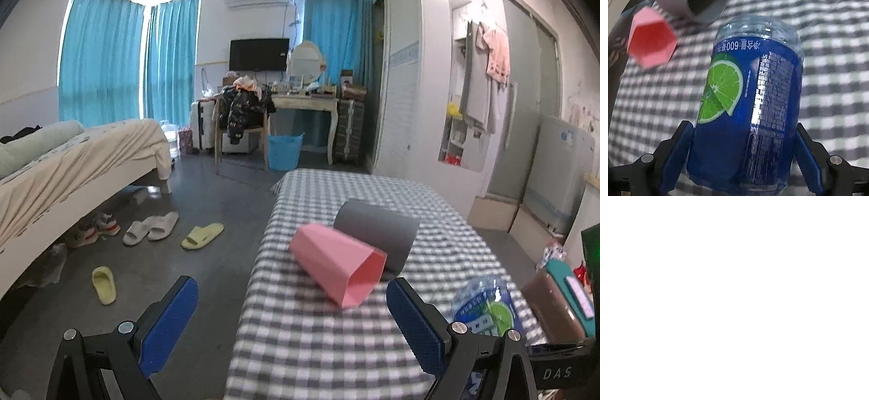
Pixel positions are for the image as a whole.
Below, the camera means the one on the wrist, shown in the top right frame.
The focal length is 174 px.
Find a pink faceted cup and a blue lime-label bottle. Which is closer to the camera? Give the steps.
Pink faceted cup: pixel (651, 42), depth ≈ 20.2 cm
Blue lime-label bottle: pixel (750, 103), depth ≈ 8.9 cm
Compare the depths: 8.9 < 20.2
Closer to the camera: blue lime-label bottle
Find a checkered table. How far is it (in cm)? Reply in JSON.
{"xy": [840, 36], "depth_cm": 15.2}
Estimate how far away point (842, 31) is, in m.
0.155
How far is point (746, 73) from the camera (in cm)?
9.4
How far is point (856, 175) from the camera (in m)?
0.061
